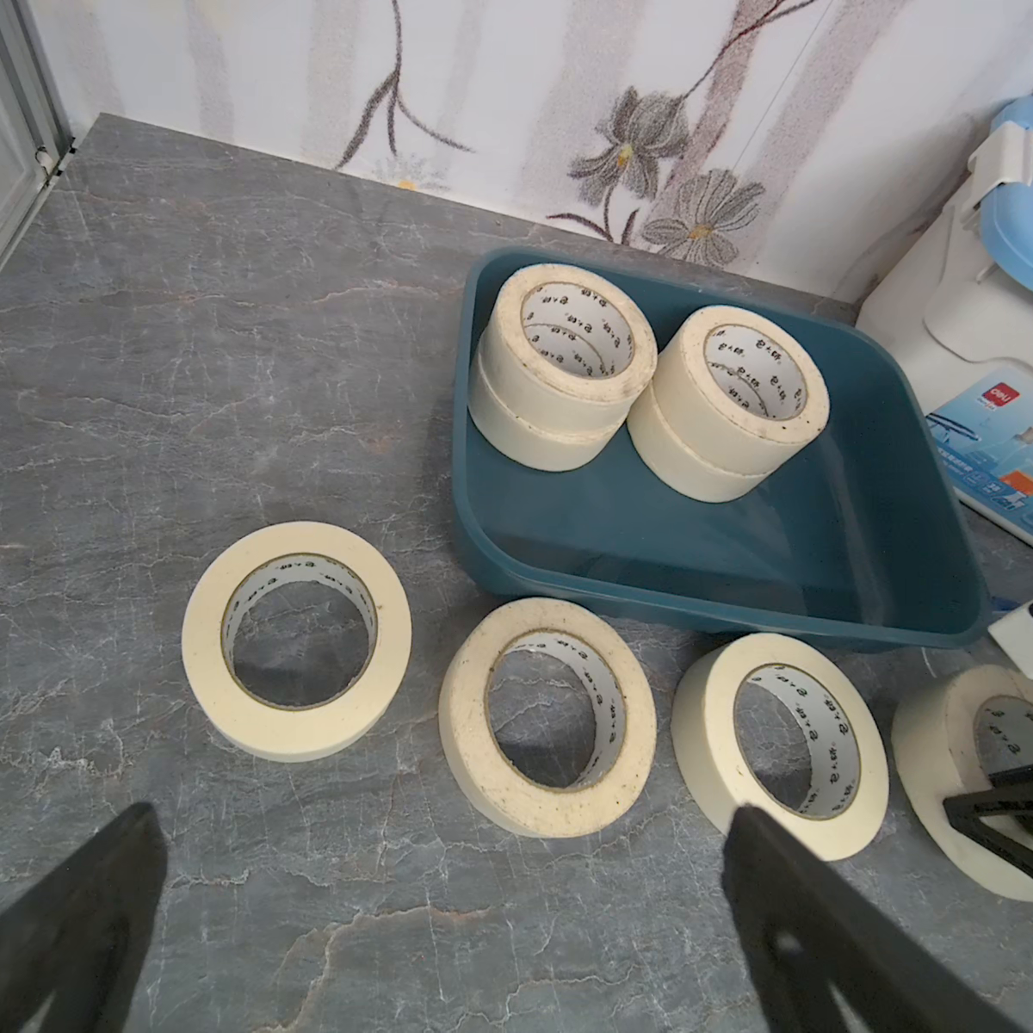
If the image were cropped to keep only x < width / 2, would the roll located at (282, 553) be cut out?
A) no
B) yes
A

Pulling the roll toward the side edge of the photo it's closest to: right or left?
A) right
B) left
B

